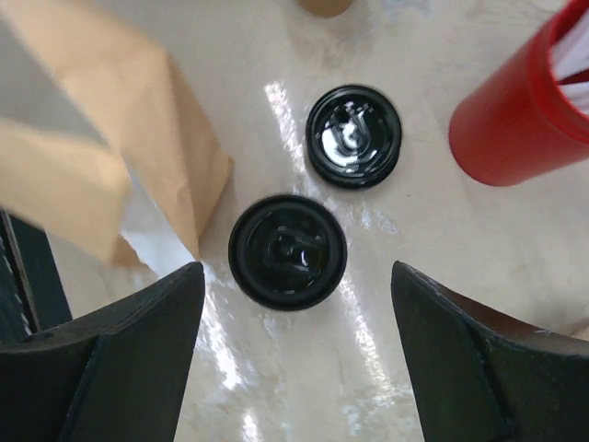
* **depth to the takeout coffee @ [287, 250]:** 26.0 centimeters
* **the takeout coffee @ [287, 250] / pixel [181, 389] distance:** 14.7 centimeters
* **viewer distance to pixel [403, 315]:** 13.3 centimeters
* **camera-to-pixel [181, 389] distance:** 12.0 centimeters
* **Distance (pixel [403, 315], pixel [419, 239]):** 25.1 centimeters
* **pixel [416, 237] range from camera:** 36.9 centimeters
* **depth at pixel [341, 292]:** 36.3 centimeters
